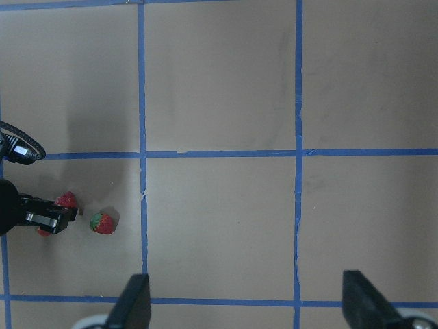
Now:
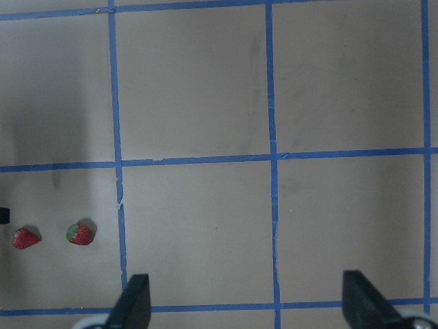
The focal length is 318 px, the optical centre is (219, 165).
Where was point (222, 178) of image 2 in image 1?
[245, 173]
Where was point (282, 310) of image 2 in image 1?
[301, 308]
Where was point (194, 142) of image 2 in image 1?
[218, 135]
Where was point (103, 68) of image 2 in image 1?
[131, 59]
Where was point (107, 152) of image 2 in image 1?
[131, 143]
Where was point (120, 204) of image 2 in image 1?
[143, 195]
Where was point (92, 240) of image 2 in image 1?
[114, 230]
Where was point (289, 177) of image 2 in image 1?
[313, 174]
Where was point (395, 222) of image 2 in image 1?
[421, 223]
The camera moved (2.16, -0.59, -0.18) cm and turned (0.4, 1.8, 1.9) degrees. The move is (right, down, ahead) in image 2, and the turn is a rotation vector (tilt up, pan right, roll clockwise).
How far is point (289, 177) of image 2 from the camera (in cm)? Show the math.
Same point in image 1: (313, 174)
Lens distortion: small
With the camera's turn undone = (313, 174) rotated by (-0.4, -1.8, -1.9) degrees = (303, 173)
Disparity in x = 303 − 289 = 14 px
Pixels from centre = 303 − 219 = 84 px
Depth = (focal length × move right − pixels from centre × move ahead) / disparity = (318 × 2.16 − 84 × (-0.18)) / 14 = (686.88 − (-15.12)) / 14 = 702 / 14 = 50.1 cm
